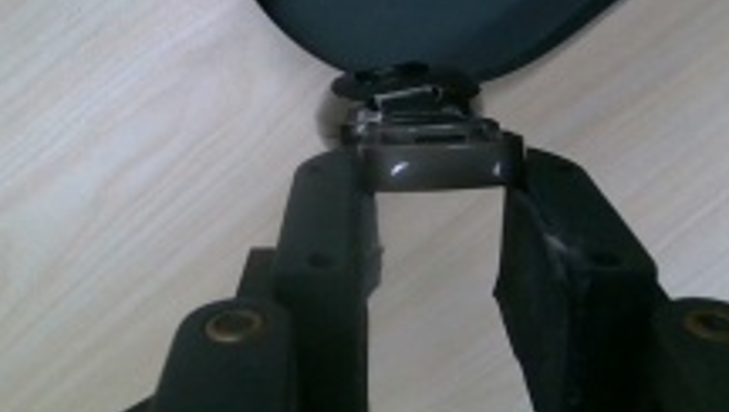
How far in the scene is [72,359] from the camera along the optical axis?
0.304 metres

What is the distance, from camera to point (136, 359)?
30.4cm

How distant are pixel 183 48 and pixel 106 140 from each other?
4.8cm

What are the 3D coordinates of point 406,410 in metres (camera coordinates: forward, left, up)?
(0.312, -0.018, -0.085)

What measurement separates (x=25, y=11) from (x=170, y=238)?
104 mm

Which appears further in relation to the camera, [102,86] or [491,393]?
[491,393]

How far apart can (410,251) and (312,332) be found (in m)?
0.221

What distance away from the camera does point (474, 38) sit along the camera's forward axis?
282 millimetres

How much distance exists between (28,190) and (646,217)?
9.79 inches

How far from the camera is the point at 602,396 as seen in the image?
8.1cm

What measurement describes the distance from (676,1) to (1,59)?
26.4cm

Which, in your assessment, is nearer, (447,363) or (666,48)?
(666,48)

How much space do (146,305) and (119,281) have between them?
1.4 cm

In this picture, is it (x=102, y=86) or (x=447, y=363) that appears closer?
(x=102, y=86)

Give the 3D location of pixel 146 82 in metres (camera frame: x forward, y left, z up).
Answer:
(0.282, 0.085, 0.048)

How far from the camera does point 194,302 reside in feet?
0.985

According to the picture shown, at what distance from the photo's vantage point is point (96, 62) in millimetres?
280

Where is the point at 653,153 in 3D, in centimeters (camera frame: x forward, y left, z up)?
(29.3, -11.6, 2.1)

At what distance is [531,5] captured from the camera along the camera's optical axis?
28.0 centimetres

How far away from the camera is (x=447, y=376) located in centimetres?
31.0

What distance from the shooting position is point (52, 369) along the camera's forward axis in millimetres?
304
